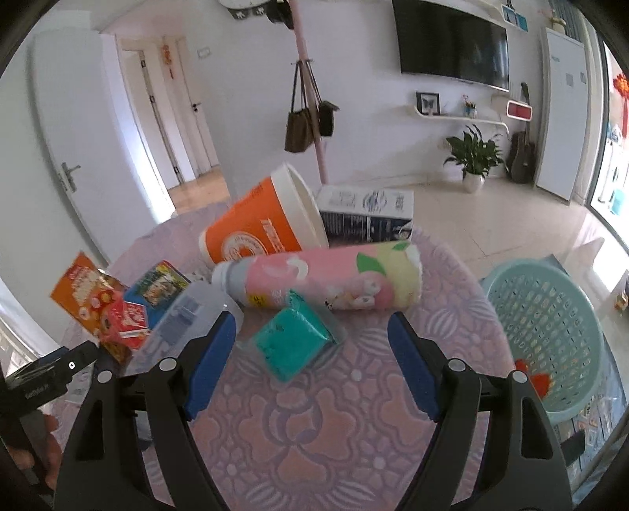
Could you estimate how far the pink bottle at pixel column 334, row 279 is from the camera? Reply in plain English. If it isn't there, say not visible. The camera is 0.166 meters from the pink bottle at pixel column 334, row 279.
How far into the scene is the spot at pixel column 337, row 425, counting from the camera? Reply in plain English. Depth: 0.130 meters.
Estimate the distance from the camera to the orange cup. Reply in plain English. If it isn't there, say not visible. Maybe 0.206 meters.
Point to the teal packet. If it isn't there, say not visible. column 291, row 341
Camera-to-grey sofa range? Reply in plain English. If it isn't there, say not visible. not visible
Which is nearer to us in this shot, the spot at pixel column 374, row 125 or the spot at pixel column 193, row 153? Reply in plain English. Looks like the spot at pixel column 374, row 125.
